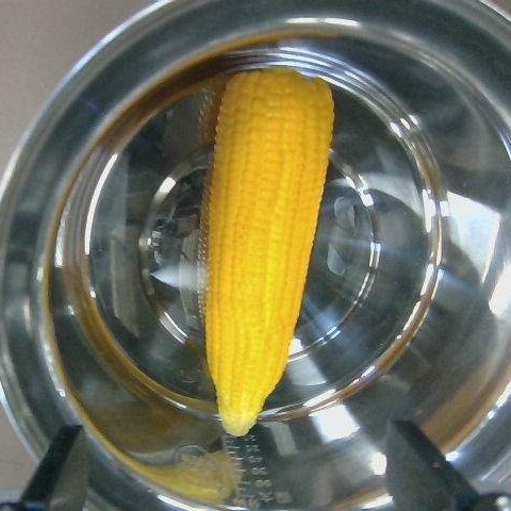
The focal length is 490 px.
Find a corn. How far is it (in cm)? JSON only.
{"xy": [274, 125], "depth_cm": 20.2}
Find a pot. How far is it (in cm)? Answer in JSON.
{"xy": [411, 332], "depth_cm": 26.3}
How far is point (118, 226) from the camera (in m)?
0.26
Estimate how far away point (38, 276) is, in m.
0.17
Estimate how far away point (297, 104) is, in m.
0.20
